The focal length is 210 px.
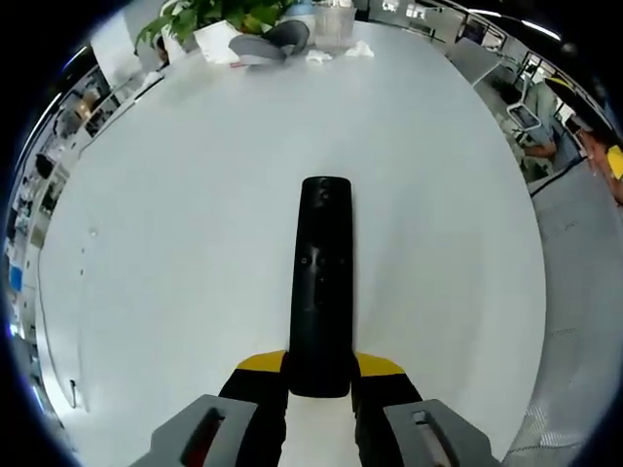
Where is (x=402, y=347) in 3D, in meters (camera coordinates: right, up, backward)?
(0.056, -0.069, -0.126)

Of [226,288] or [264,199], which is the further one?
[264,199]

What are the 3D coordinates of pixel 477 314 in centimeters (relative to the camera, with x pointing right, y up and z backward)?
(13.1, -5.4, -13.2)

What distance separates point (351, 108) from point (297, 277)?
0.209 meters

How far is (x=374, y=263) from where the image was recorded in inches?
5.71

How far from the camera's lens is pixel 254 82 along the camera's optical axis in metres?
0.231

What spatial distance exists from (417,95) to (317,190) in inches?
10.50

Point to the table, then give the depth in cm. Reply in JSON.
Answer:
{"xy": [195, 243], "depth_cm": 14.7}

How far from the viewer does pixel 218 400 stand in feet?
0.170

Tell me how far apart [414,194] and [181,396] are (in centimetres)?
26.7

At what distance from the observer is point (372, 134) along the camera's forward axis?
0.187 m

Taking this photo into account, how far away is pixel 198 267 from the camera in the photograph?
142 millimetres

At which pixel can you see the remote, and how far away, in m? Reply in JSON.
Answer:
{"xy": [321, 283], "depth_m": 0.116}

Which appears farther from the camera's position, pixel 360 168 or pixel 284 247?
pixel 360 168

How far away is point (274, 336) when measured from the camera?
12.8 centimetres

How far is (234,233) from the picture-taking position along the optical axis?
0.150 m

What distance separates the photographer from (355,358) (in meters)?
0.096

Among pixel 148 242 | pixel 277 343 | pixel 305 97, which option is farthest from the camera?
pixel 305 97

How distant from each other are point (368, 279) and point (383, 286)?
12mm
